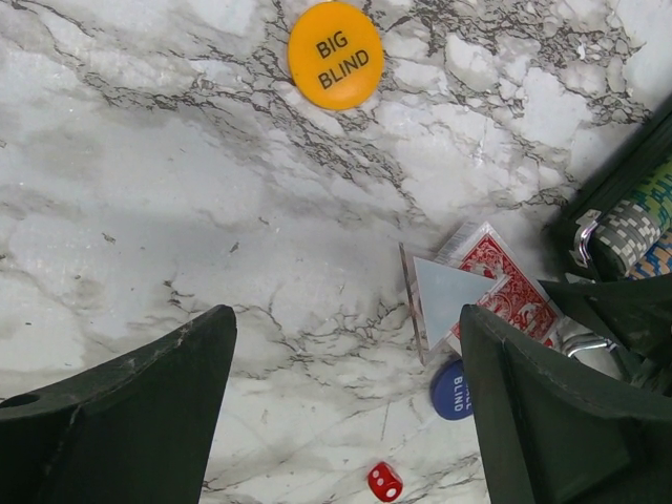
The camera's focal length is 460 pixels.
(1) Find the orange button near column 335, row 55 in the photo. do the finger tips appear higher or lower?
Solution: The finger tips are lower in the photo.
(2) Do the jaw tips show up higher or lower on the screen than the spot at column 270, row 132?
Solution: In the picture, the jaw tips appear lower than the spot at column 270, row 132.
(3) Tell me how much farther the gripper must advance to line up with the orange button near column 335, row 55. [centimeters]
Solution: 13.3 cm from the fingertips.
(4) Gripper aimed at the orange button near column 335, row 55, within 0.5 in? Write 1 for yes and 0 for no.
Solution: 0
